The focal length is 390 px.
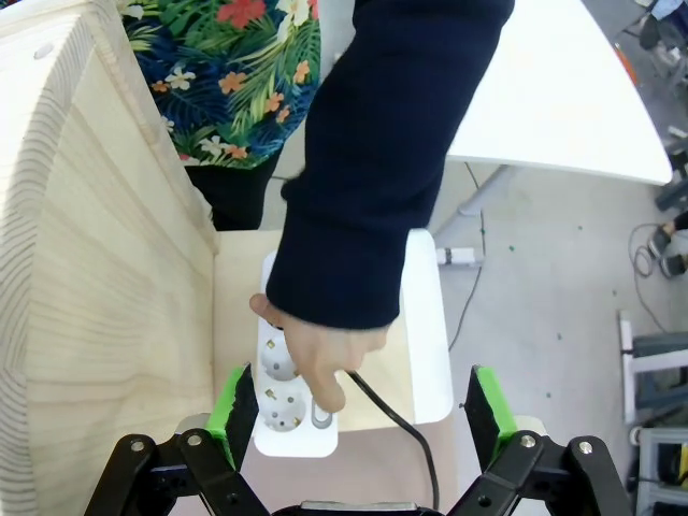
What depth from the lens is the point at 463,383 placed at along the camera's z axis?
1.325 m

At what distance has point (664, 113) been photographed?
216.5cm

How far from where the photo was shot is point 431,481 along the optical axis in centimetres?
37.8

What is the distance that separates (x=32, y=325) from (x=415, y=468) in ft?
1.305

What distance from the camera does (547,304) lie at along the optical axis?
4.784 feet

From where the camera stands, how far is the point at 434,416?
35.1 cm

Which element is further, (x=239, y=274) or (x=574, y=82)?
(x=574, y=82)

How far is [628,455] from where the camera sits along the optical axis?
1.309 m

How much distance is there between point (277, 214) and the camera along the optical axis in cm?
140.7

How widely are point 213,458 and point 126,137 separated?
0.145 m

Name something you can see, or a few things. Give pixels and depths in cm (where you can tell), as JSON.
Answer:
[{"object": "cable", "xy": [403, 426]}, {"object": "white table", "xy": [560, 97], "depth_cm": 59.9}, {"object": "strip", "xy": [283, 403]}]

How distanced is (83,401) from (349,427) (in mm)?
267

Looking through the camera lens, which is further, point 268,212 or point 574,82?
point 268,212

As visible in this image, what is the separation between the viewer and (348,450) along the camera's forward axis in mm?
382

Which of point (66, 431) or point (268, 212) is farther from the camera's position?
point (268, 212)

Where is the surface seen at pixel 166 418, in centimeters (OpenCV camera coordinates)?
(-10.4, 8.8, 20.0)

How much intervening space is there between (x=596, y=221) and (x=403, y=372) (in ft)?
5.766

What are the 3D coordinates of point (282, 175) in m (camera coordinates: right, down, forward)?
(-0.238, -0.349, 1.448)
